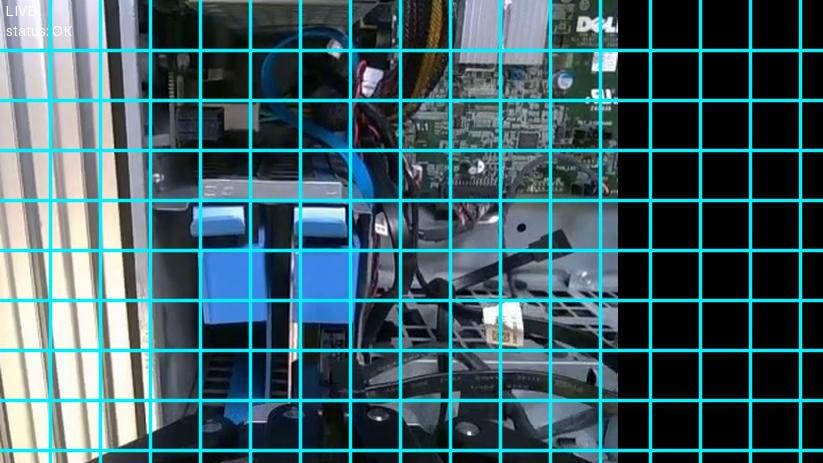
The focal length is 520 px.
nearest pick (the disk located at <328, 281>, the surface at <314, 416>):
surface at <314, 416>
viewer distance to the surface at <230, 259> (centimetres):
16.4
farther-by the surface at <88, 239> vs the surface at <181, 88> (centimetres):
15.1
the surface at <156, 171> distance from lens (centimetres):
16.2
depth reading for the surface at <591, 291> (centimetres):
32.6
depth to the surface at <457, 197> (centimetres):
29.8
